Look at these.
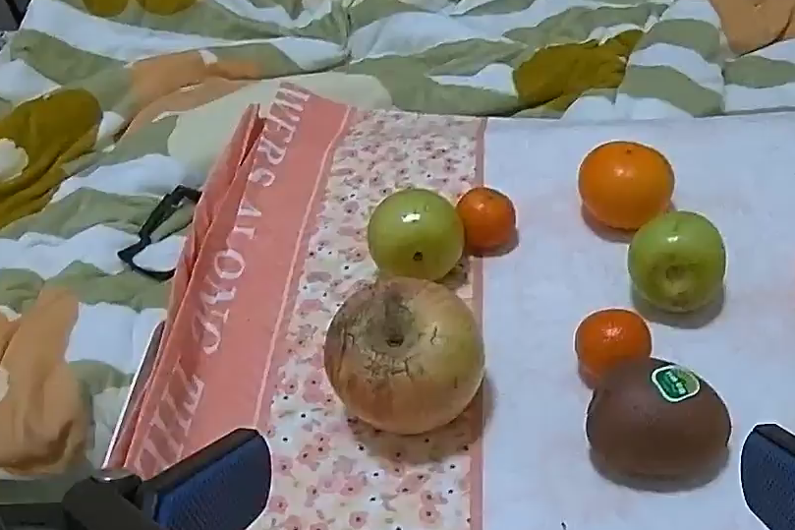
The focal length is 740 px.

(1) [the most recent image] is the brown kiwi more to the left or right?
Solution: right
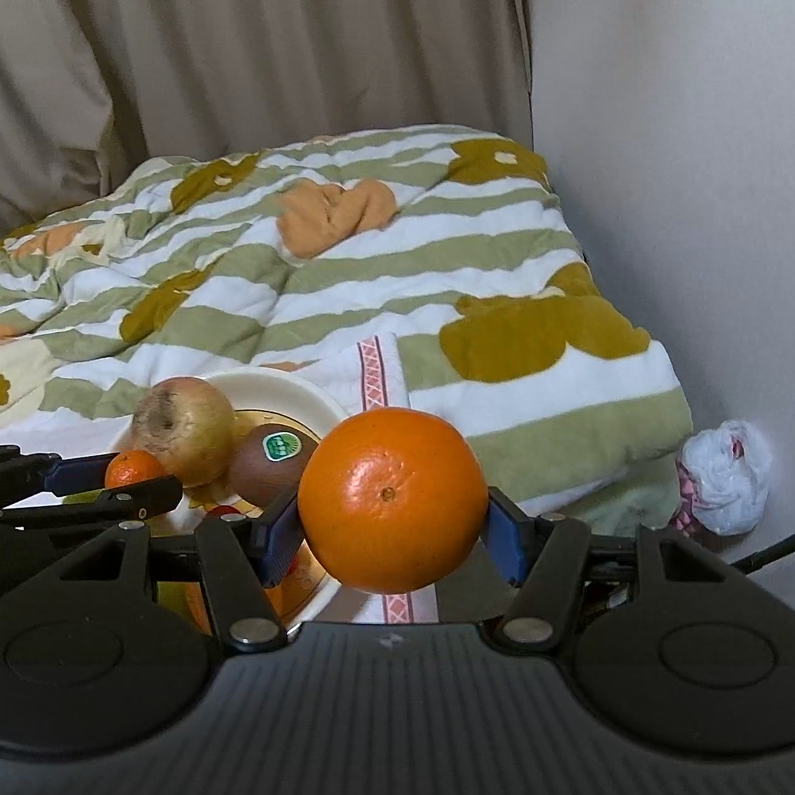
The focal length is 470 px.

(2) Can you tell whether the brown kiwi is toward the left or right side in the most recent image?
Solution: left
